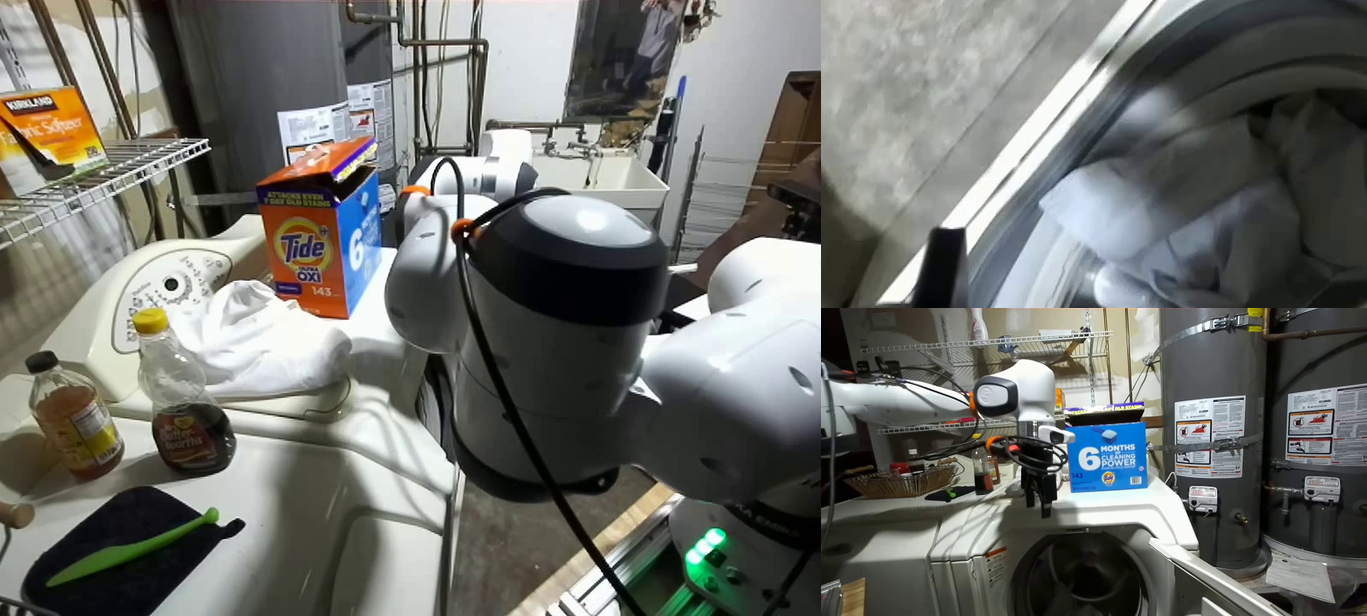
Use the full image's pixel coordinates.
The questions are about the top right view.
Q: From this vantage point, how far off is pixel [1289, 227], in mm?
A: 761
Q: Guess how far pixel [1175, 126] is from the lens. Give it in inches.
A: 28.3
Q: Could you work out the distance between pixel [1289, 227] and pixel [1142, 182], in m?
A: 0.151
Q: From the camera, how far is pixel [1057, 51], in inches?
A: 41.4
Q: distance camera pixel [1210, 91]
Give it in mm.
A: 689
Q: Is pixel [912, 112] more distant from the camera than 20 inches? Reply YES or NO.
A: YES
